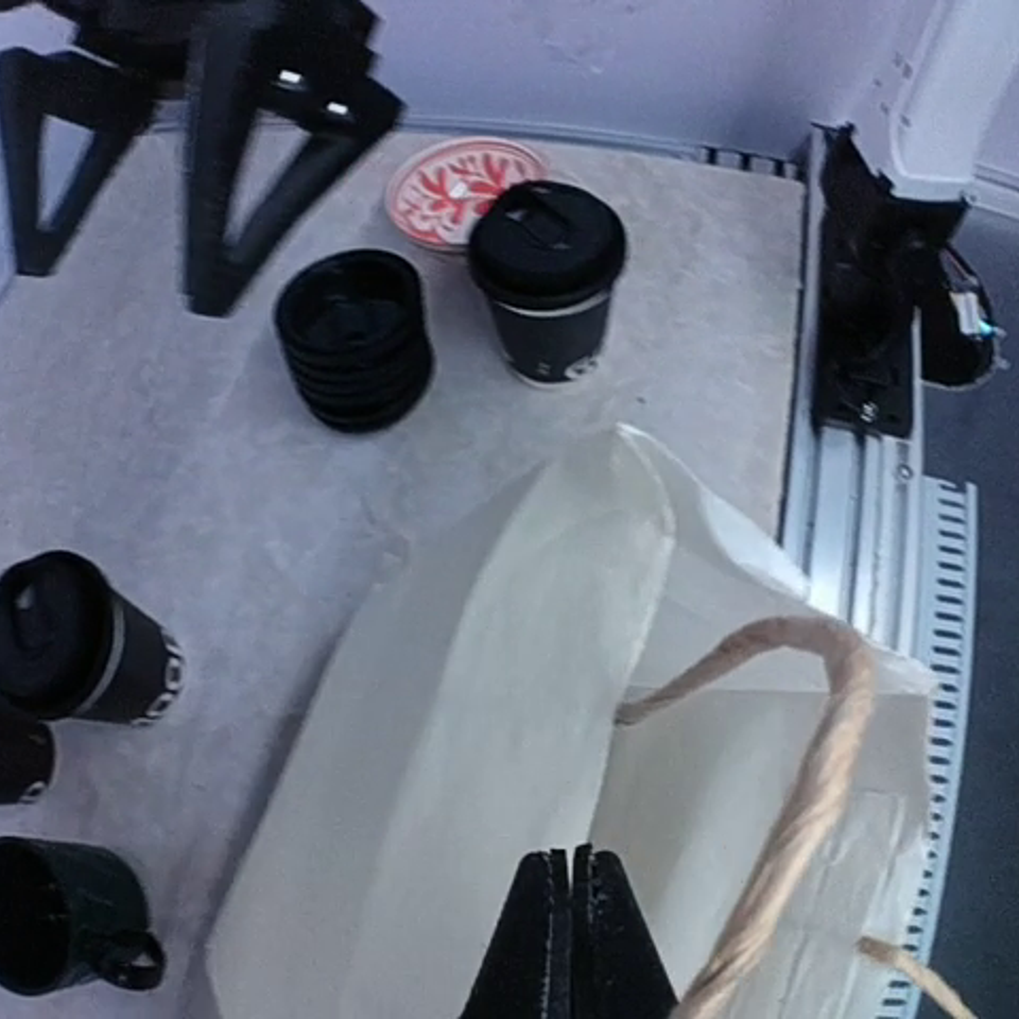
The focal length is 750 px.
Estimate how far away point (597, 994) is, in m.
0.062
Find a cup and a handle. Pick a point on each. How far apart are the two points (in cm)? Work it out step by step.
Cup: pixel (548, 245), depth: about 38.1 cm
Handle: pixel (128, 960), depth: about 30.3 cm
Offset across the image: about 44.0 cm
Depth offset = 38.1 - 30.3 = 7.8 cm
Total distance = sqrt(offset across the image^2 + depth offset^2) = sqrt(44.0^2 + 7.8^2) = 44.7 cm
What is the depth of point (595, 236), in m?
0.382
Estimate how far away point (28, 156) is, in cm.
17.9
